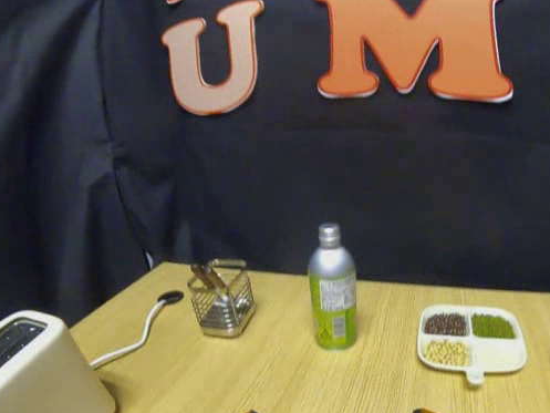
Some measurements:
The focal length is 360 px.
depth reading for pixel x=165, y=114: 97 centimeters
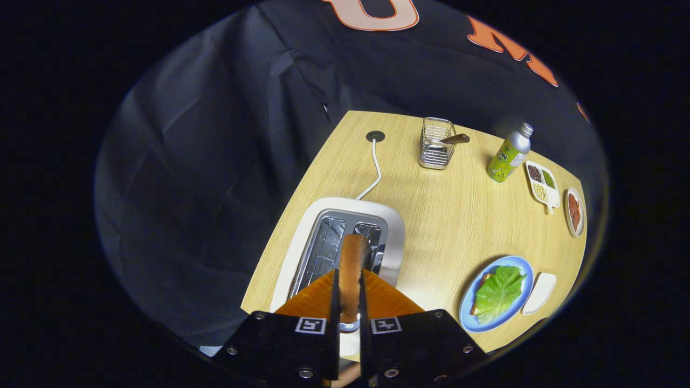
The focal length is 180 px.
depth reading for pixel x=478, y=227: 31 centimeters
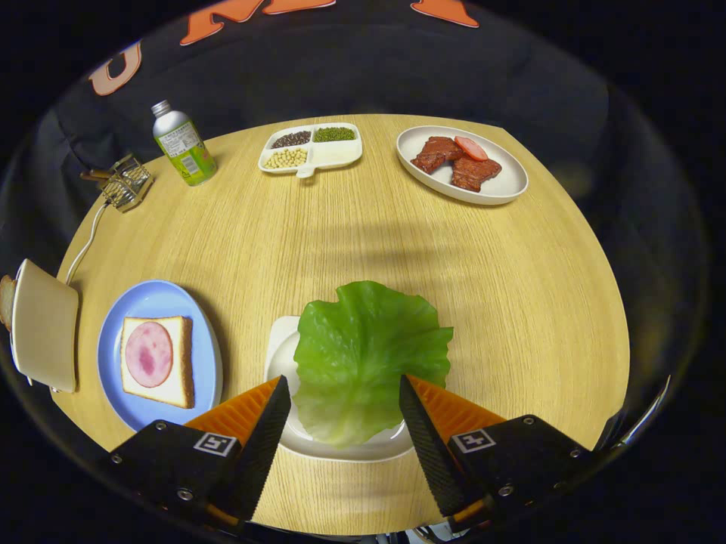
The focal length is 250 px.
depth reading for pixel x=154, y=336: 18 centimeters
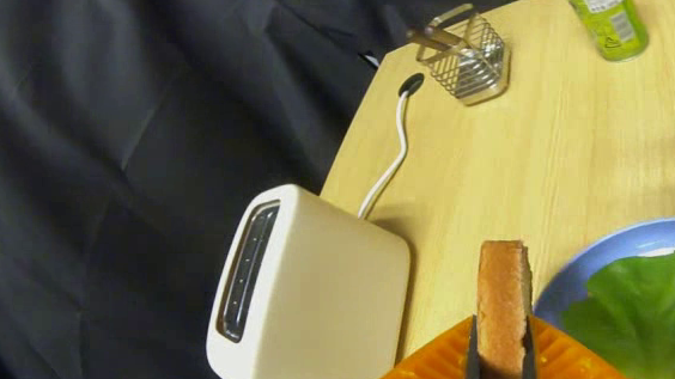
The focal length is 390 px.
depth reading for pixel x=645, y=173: 25 centimeters
